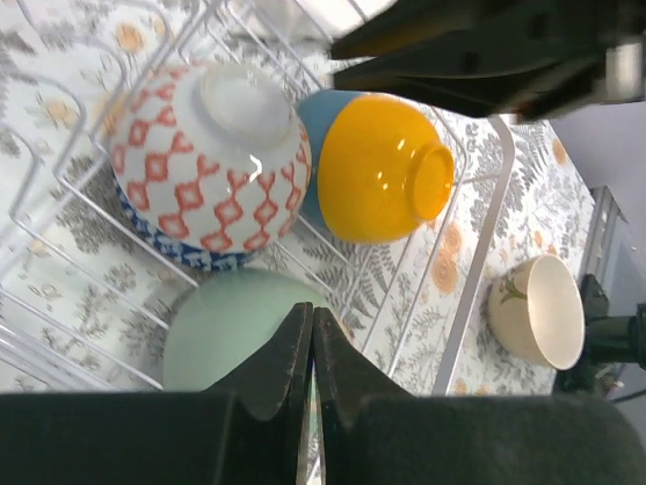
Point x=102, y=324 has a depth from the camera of 0.256 metres.
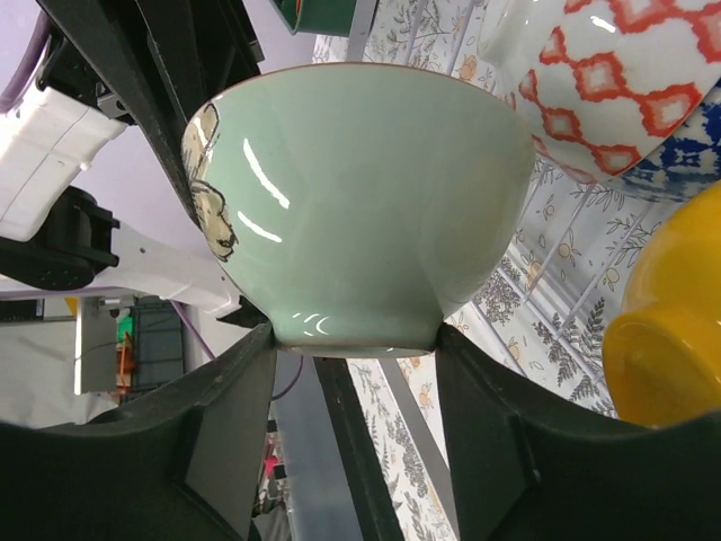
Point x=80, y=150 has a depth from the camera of 0.319 metres.
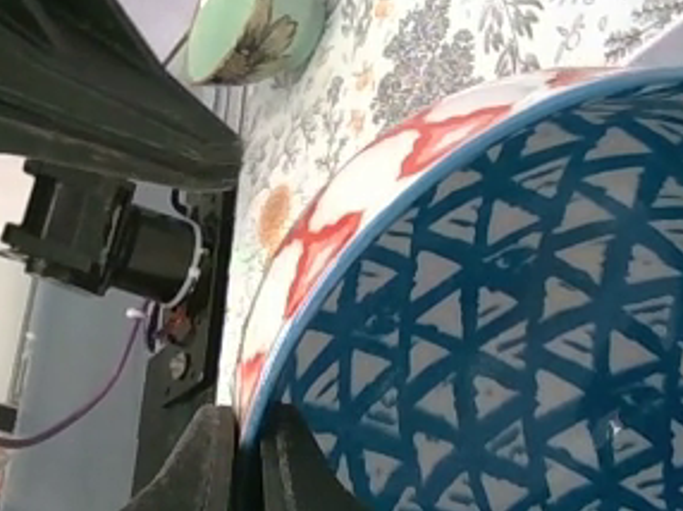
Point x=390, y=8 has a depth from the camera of 0.562 metres.
